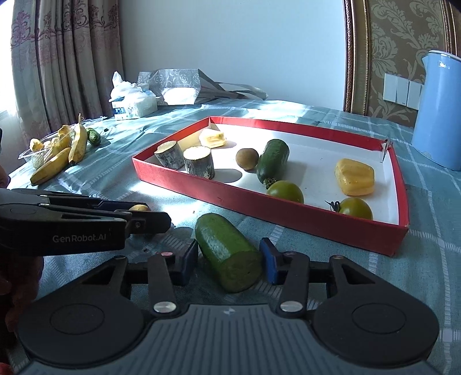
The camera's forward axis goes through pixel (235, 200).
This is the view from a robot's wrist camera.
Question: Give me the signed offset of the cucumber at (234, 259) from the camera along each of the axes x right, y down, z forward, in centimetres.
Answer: 0.3, 3.6, 11.3

